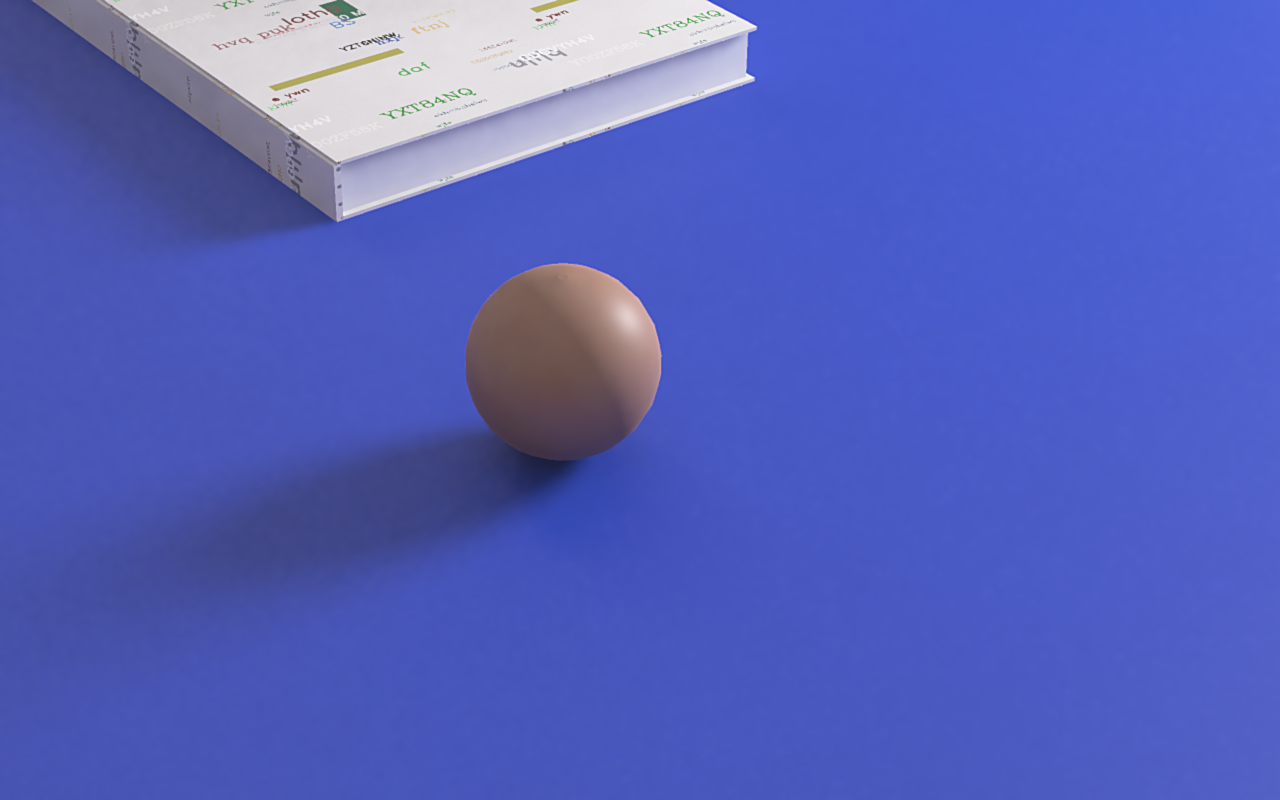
- farther item, the surface at (297, 548) vs the surface at (624, 73): The surface at (624, 73).
- spatial distance the ball located at (562, 362) to the surface at (1125, 7): 311 millimetres.
- depth at the ball located at (562, 362): 511 millimetres.
- range to the surface at (619, 349): 515 millimetres.
- the surface at (11, 567) compared to the surface at (1125, 7), nearer: The surface at (11, 567).
- the surface at (1278, 207) range from camera: 642 millimetres.
